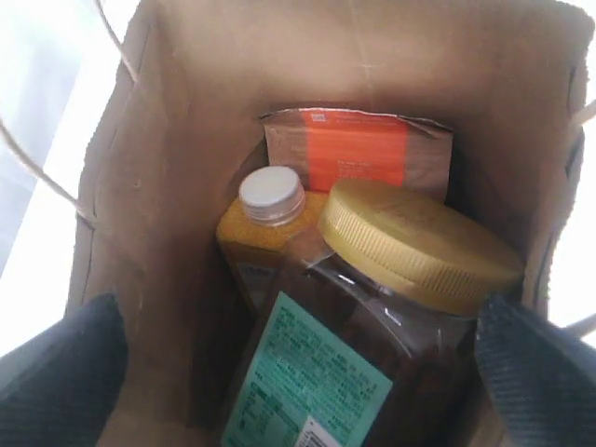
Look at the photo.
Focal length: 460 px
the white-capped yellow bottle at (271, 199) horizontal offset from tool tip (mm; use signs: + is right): -18
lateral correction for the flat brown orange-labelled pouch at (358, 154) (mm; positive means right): 41
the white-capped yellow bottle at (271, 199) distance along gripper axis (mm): 180
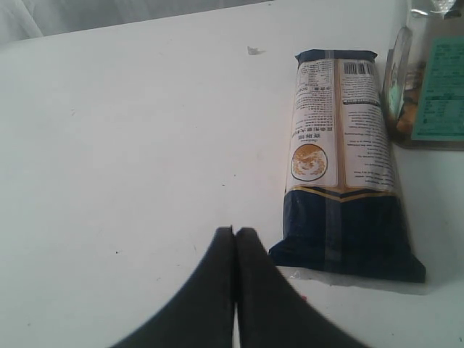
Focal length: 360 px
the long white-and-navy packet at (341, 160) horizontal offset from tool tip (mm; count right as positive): 85
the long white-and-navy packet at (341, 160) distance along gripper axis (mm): 162
